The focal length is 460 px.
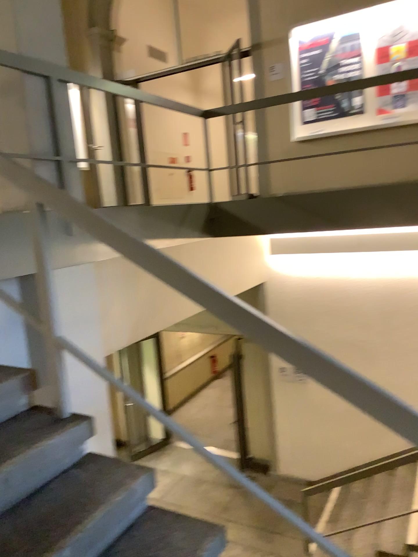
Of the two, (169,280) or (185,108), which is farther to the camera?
(185,108)

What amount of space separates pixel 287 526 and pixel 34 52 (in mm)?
2800

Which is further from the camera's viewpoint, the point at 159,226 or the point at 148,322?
the point at 148,322

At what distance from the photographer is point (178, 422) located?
1.58 m

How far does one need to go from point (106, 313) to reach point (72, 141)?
58.9 inches

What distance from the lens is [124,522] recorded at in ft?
5.31

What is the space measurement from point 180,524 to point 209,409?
1.44ft

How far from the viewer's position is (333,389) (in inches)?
50.9

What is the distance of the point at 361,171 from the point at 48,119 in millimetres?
2770

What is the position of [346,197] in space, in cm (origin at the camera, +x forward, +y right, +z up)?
(418, 125, 67)

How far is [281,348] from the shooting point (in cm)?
133

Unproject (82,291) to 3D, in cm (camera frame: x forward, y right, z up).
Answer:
(319, -86, -13)

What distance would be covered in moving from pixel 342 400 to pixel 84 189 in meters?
2.39

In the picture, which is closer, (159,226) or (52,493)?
(52,493)

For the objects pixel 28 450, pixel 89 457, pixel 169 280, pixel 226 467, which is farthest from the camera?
pixel 89 457

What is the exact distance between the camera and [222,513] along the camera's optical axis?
5.26 ft

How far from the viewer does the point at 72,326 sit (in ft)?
10.4

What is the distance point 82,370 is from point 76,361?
0.17 feet

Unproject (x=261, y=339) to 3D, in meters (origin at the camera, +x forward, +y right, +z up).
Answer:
(1.34, 0.15, -0.19)

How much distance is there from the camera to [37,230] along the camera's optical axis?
7.26 feet

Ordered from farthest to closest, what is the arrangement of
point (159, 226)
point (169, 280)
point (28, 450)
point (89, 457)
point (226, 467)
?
point (159, 226), point (89, 457), point (28, 450), point (169, 280), point (226, 467)

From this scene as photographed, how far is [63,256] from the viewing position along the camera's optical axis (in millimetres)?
2943

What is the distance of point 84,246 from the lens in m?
3.06
